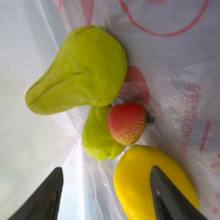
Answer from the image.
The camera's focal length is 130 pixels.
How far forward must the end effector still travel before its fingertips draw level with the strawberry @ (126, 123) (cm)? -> Around 3.6 centimeters to go.
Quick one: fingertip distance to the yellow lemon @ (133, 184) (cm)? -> It's 3.0 centimeters.
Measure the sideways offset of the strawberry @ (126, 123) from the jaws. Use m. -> I'd say 0.022 meters right.
